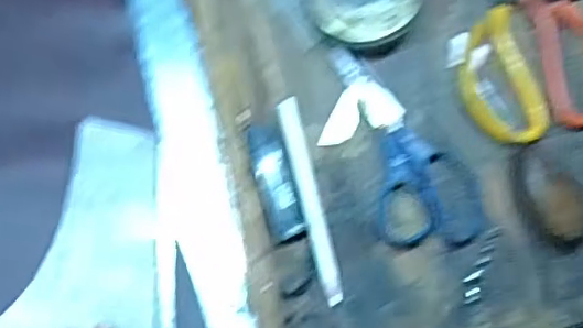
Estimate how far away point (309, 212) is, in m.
0.444
